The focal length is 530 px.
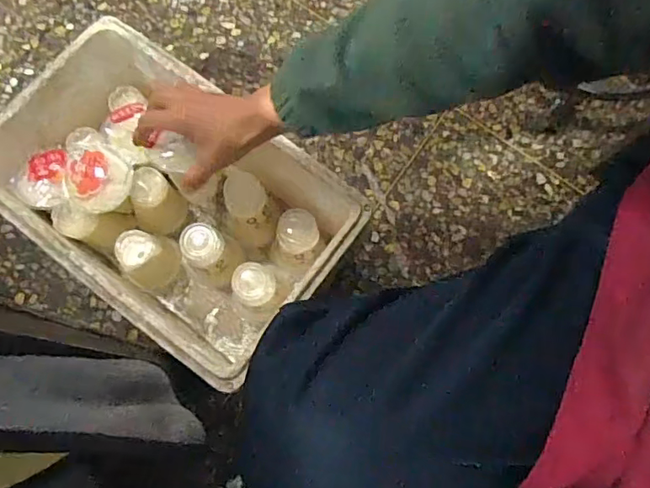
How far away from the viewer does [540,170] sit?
2.964 ft

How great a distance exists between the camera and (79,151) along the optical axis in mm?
698

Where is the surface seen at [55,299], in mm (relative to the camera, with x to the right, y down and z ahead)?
(-418, 87, 799)

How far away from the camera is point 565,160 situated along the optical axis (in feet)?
2.977

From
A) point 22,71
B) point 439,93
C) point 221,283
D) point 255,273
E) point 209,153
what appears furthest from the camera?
point 22,71

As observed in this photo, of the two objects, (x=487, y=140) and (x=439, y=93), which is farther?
(x=487, y=140)

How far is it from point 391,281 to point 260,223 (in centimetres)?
23.0

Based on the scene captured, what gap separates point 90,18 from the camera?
3.073 feet

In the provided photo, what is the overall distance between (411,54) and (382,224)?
0.441m

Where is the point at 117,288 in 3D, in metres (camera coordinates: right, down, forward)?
(-0.246, 0.053, 0.612)

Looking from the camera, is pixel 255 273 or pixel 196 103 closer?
pixel 196 103

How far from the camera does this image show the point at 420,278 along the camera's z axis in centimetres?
83.9

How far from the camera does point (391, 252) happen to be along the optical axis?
0.846 metres

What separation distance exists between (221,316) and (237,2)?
57.0 cm

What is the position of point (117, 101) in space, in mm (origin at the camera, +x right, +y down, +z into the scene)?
(-301, -207, 757)

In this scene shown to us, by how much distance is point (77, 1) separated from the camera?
942 mm

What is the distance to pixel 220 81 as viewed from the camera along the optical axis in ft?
2.998

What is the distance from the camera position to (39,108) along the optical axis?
0.685 meters

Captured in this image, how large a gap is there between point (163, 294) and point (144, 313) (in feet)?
0.626

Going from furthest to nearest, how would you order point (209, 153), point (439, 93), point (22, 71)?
1. point (22, 71)
2. point (209, 153)
3. point (439, 93)

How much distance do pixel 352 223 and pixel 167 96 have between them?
0.256 metres

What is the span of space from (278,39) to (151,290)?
489 millimetres
